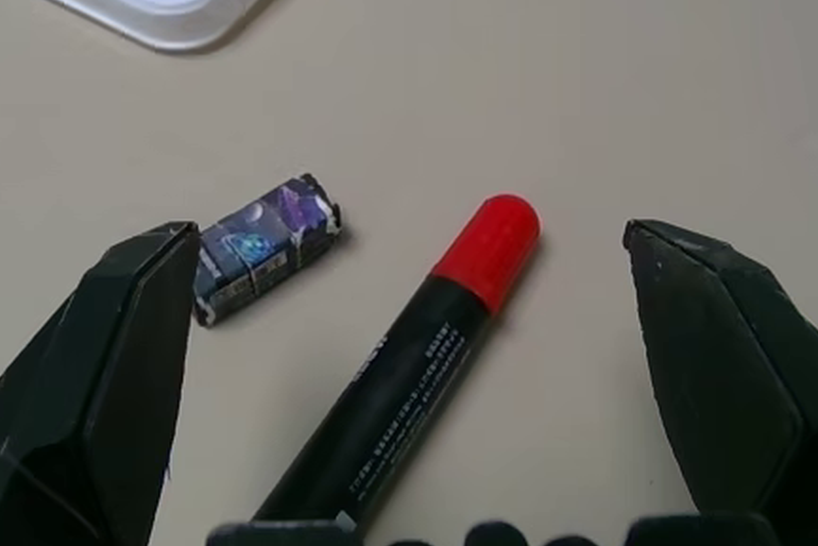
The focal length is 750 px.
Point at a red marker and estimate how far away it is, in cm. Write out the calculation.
Position in the image: (405, 375)
Edges: (376, 348), (442, 396)
Span in pixels = sqrt((442 - 376)^2 + (396 - 348)^2) = 82 px
Actual span: about 1.7 cm
Depth = focal length * actual span / span in pixels = 750 * 1.7 / 82 = 15.5 cm
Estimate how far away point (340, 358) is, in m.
0.17
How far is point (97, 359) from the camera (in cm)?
8.4
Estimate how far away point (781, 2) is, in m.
0.24
